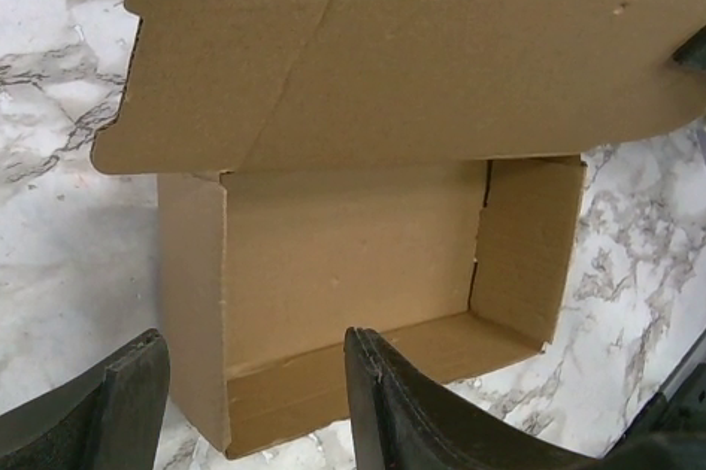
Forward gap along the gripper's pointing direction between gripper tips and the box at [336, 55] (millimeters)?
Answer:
46 millimeters
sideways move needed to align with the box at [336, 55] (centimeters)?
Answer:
2.0 centimeters to the right
